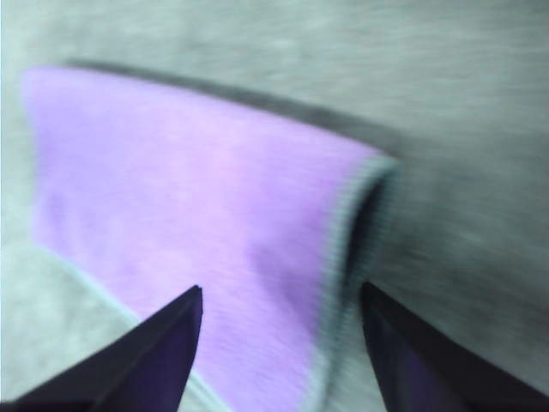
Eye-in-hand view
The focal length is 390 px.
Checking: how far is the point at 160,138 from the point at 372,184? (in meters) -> 0.098 m
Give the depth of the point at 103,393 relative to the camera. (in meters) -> 0.069 m
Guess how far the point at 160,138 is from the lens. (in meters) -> 0.168 m
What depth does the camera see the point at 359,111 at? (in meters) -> 0.126 m
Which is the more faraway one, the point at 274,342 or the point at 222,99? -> the point at 222,99
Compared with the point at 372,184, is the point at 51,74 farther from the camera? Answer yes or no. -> yes
